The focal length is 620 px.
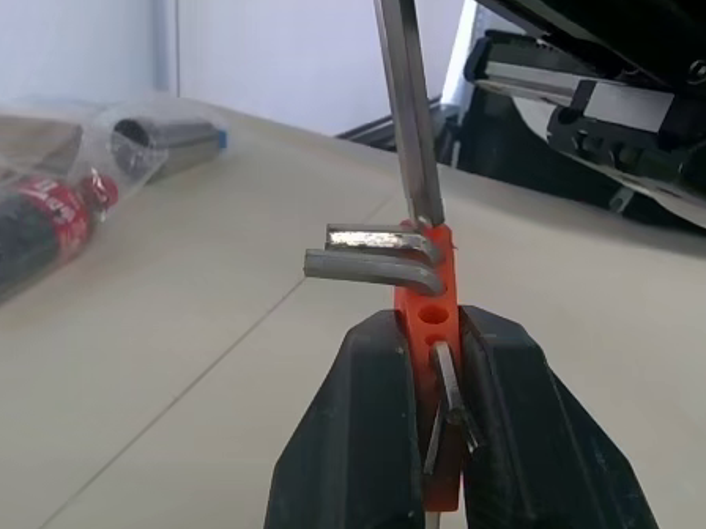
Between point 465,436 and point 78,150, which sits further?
point 78,150

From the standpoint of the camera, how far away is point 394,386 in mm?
73

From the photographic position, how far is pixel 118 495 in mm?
293

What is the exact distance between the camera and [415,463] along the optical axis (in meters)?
0.063

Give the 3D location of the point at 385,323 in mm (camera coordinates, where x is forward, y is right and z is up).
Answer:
(88, 5, -8)

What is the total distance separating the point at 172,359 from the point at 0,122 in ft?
0.916

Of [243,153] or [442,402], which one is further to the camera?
[243,153]

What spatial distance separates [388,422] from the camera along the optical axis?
0.222ft

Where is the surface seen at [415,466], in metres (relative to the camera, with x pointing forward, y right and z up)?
(0.063, 0.006, -0.021)

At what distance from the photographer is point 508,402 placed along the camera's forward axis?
69mm

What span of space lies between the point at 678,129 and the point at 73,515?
0.287 m

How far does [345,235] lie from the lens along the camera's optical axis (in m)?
0.092

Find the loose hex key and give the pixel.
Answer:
(396, 70)

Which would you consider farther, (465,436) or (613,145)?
(613,145)

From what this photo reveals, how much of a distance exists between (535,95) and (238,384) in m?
0.278

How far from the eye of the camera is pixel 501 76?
5.65 inches

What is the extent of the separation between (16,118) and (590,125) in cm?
51.8

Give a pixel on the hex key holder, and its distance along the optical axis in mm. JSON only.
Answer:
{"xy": [427, 320], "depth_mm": 90}

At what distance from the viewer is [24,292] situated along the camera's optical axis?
0.427 meters
